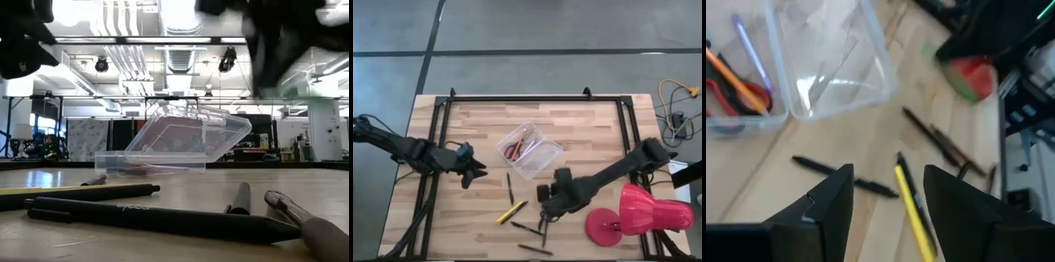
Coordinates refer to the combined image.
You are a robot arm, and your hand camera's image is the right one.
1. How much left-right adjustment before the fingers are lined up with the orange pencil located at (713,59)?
7.2 in left
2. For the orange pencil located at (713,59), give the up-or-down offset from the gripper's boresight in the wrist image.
1.8 in up
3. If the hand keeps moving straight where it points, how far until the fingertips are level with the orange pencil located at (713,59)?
6.8 in
